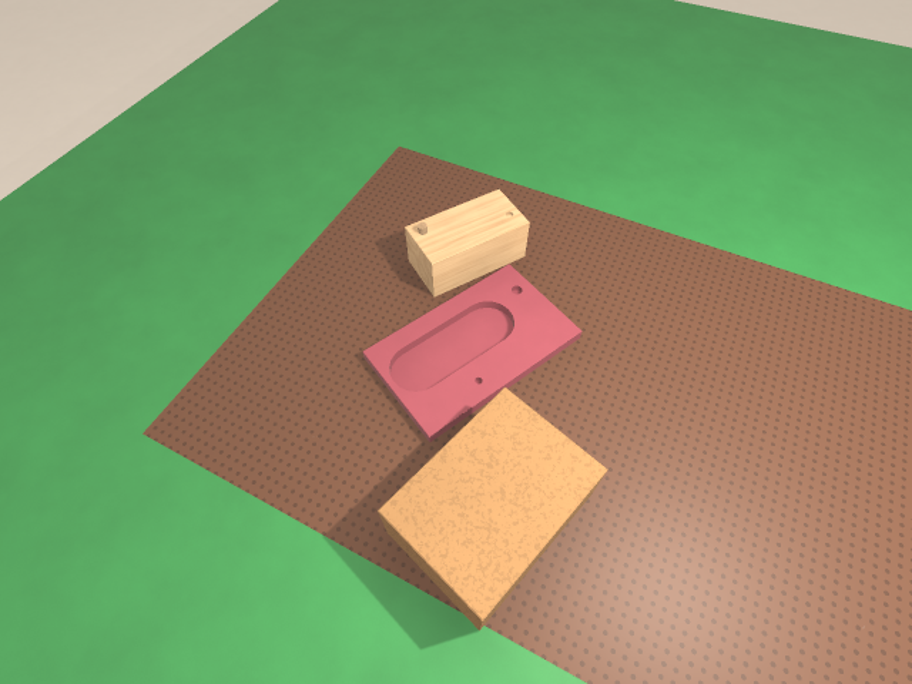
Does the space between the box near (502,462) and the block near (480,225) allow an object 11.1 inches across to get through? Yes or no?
no

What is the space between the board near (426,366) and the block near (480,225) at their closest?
0.4 inches

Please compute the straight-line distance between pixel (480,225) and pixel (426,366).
5.9 inches

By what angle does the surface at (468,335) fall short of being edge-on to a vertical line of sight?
90°

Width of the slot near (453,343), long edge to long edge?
2.0 inches

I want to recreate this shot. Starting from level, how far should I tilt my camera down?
56°

